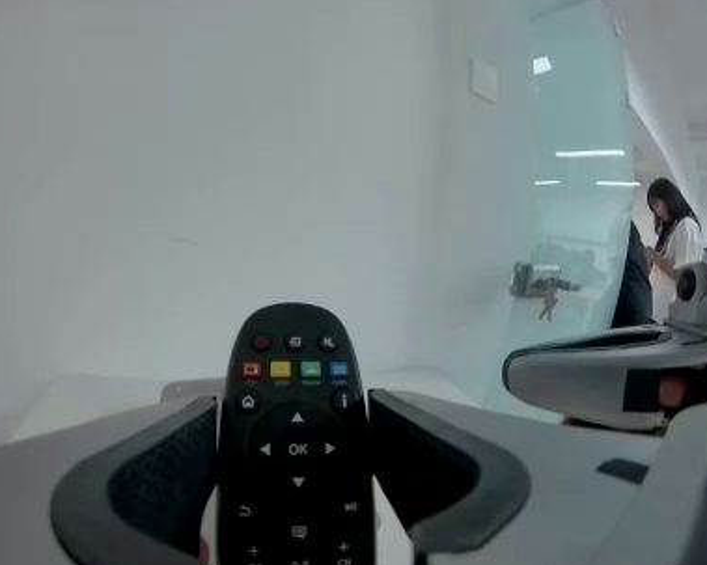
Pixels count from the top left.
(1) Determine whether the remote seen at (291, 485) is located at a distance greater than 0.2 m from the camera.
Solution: no
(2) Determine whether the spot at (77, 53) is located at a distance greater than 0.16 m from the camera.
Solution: yes
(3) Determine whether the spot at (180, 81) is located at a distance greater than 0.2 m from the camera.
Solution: yes
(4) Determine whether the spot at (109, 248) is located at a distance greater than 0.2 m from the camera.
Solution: yes
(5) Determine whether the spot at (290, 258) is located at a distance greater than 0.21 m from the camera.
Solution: yes
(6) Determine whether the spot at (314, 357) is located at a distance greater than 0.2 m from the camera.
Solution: no
